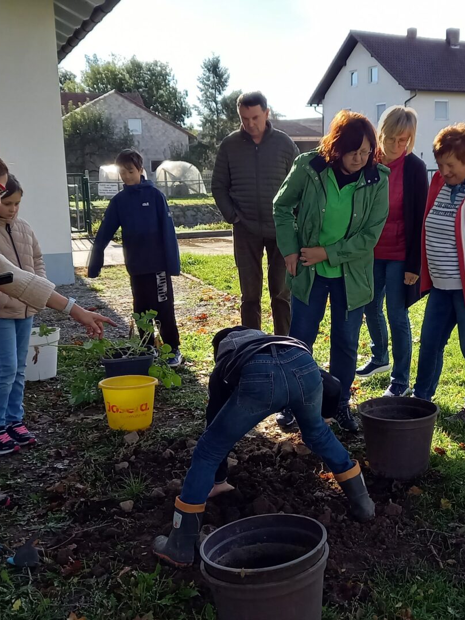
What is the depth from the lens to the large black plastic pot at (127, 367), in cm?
500.8
